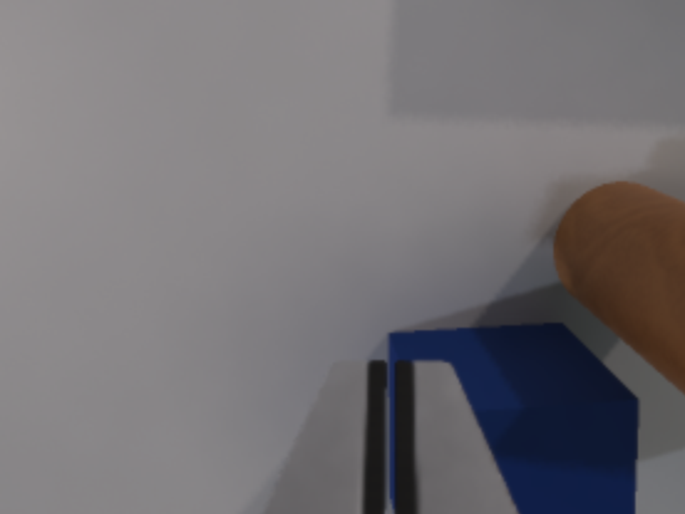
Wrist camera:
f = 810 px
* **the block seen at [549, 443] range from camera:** 12.9 centimetres
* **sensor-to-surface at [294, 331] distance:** 15.8 centimetres
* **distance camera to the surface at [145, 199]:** 14.9 centimetres
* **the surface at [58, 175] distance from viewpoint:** 14.7 centimetres
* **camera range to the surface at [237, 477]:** 16.5 centimetres
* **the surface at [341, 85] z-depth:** 14.6 centimetres
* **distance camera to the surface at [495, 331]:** 15.9 centimetres
